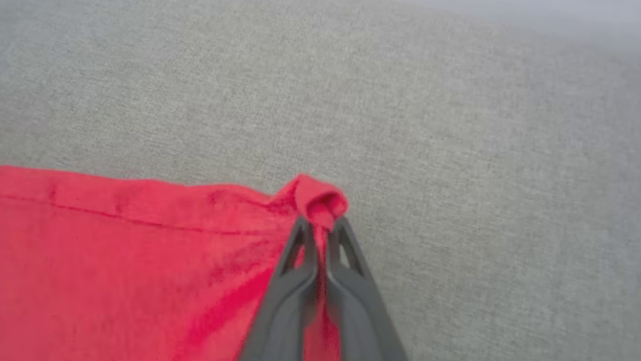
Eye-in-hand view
How far back from the lens is the spot at (370, 161)?
21.1 cm

Measure how far the spot at (160, 197) and the spot at (542, 242) are from each other.
21.6 cm

If you measured straight from the spot at (13, 168) to the spot at (627, 157) with a ruler, what would you get?
38.6 cm

what depth is the spot at (627, 157) at
21.2 cm

